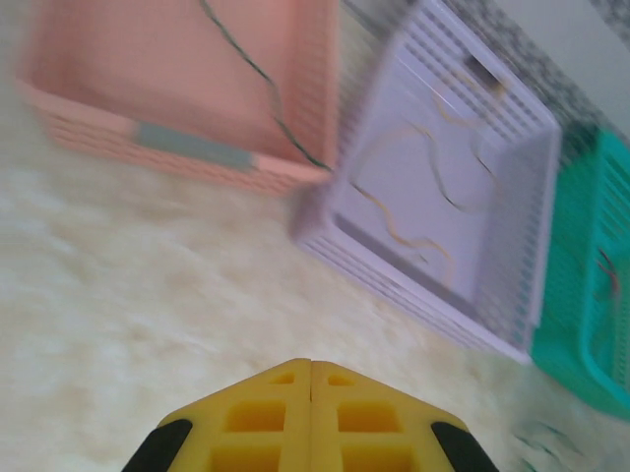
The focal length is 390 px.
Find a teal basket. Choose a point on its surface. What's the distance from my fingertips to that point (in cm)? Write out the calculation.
Where the fingertips would meet: pixel (311, 380), depth ~ 9.4 cm
Teal basket: pixel (583, 334), depth ~ 37.7 cm
Forward = object depth - fingertip depth = 37.7 - 9.4 = 28.3 cm
Right of the fingertips ~ 26.9 cm
Down from the fingertips ~ 6.0 cm
Total distance = sqrt(forward**2 + right**2 + down**2) = sqrt(28.3**2 + 26.9**2 + 6.0**2) = 39.5 cm
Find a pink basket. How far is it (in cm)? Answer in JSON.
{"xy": [132, 81], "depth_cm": 32.5}
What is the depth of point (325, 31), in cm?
35.3
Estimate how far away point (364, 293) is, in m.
0.392
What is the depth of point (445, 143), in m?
0.507
